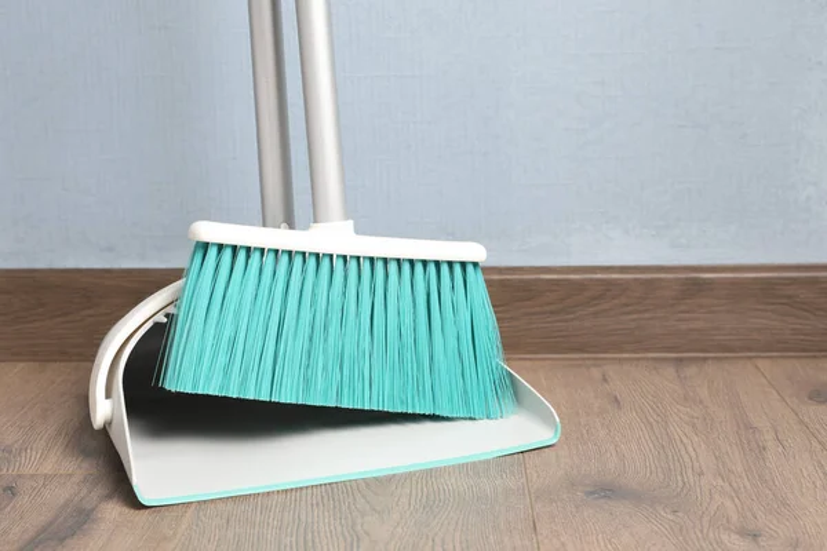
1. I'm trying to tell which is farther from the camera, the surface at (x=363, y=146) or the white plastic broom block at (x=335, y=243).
The surface at (x=363, y=146), it's more distant.
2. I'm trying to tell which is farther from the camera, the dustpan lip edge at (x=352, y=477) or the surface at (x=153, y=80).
The surface at (x=153, y=80), it's more distant.
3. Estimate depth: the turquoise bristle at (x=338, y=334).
Roughly 107.4 centimeters from the viewpoint.
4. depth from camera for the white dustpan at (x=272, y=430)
110.6 centimeters from the camera.
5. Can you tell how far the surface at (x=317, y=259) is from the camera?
It's about 107.5 centimeters away.
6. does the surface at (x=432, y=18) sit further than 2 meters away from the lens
no
